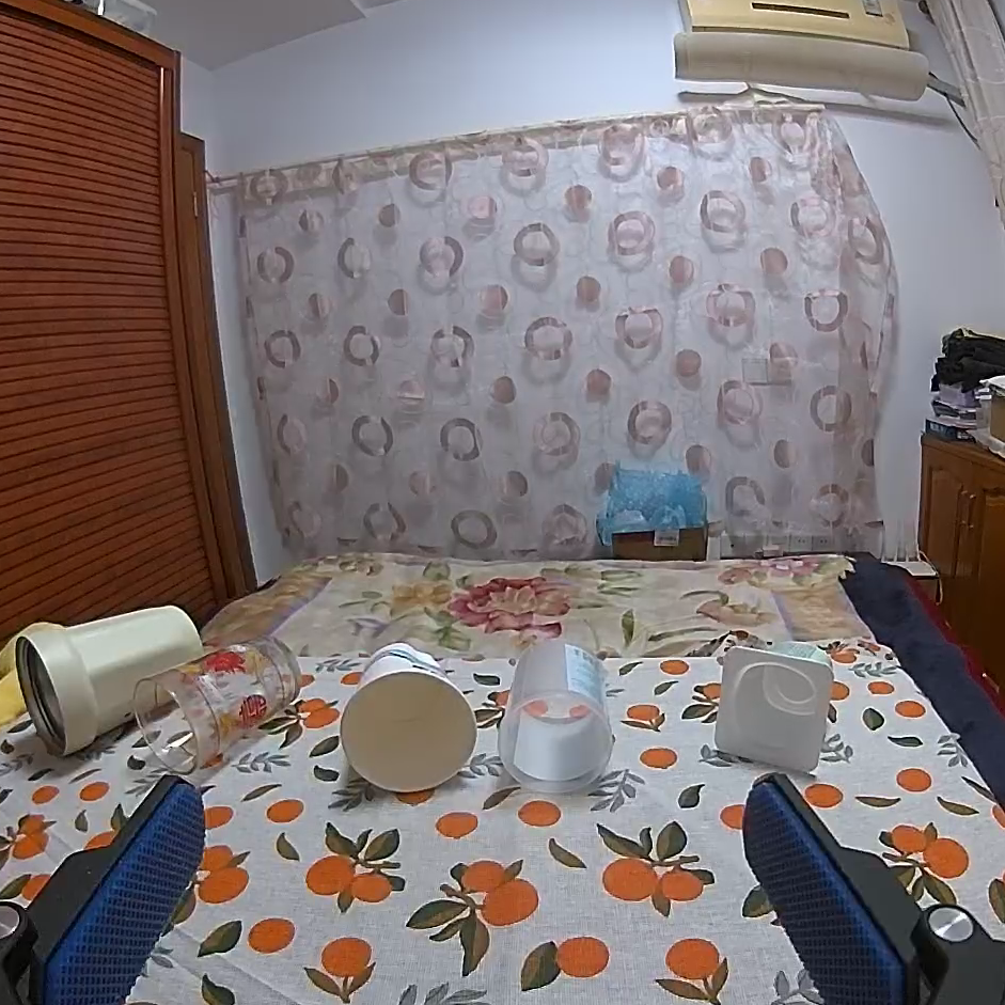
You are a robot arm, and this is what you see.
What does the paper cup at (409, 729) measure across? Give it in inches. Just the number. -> 2.8
